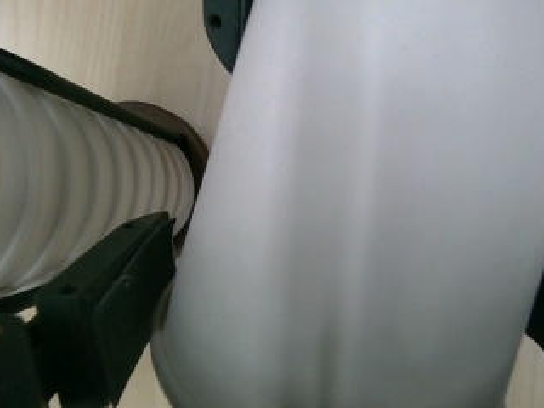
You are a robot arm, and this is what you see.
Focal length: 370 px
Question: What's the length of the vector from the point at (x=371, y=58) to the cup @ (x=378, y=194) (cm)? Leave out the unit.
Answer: 1.8

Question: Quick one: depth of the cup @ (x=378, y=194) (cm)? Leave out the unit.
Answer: 4.9

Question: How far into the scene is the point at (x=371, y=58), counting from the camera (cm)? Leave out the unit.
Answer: 4.8

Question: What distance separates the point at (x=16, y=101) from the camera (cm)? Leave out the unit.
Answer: 12.1

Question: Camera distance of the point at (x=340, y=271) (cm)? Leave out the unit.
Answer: 5.0

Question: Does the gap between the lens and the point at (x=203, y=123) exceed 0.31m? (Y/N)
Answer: N.

